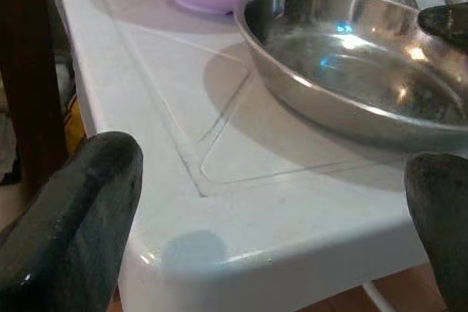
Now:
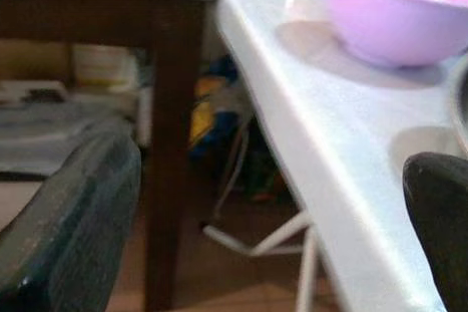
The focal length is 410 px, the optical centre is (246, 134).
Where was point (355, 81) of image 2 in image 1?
[166, 30]
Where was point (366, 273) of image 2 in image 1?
hidden
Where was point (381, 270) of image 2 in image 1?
hidden
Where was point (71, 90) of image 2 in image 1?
out of view
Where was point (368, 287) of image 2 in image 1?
hidden
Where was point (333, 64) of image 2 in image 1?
[147, 16]
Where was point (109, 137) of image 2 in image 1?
on the gripper
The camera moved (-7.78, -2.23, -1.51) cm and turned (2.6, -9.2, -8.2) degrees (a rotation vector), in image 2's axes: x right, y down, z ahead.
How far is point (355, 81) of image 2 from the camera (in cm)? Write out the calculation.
Match in image 1: (166, 30)
Lens distortion: small
Corrected for the turn = (166, 30) rotated by (-2.6, 9.2, 8.2) degrees = (247, 46)
Parallax in x = 247 − 355 = -108 px
Pixels from centre = 247 − 246 = 1 px
Depth = (focal length × move right − pixels from centre × move ahead) / parallax = (410 × (-7.78) − 1 × (-1.51)) / (-108) = (-3189.8 − (-1.51)) / (-108) = -3188.29 / (-108) = 29.5 cm
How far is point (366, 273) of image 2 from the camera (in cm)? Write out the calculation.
Match in image 1: hidden, so can't triangulate
Depth by eye ≈ 16.9 cm
